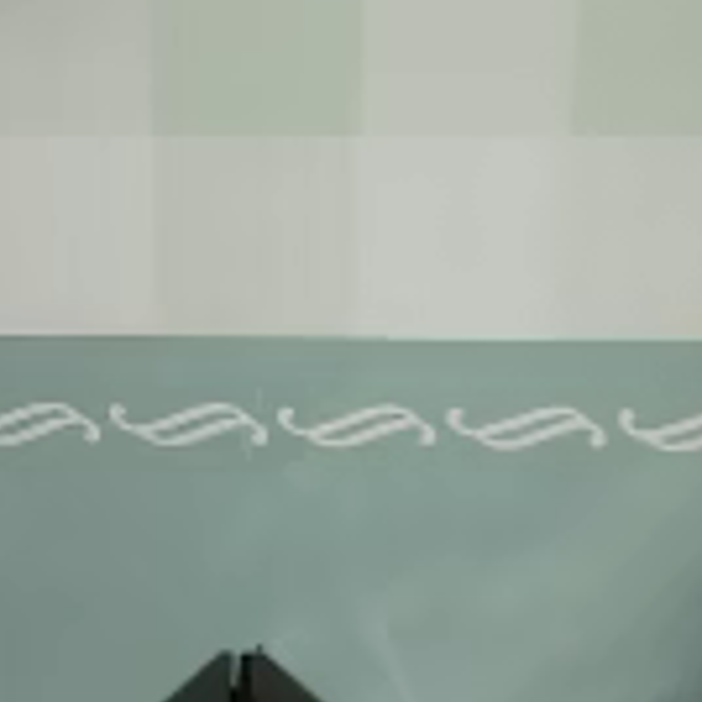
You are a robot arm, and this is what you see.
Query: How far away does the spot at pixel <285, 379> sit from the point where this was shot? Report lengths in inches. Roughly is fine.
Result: around 10 in
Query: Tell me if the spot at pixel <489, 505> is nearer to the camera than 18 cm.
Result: no
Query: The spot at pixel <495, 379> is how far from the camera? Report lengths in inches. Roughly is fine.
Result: around 11 in
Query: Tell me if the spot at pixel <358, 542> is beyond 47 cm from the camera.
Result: no
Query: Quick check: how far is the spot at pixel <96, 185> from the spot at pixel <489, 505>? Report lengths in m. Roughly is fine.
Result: around 0.11 m
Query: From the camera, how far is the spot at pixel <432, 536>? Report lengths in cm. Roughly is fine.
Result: around 28 cm
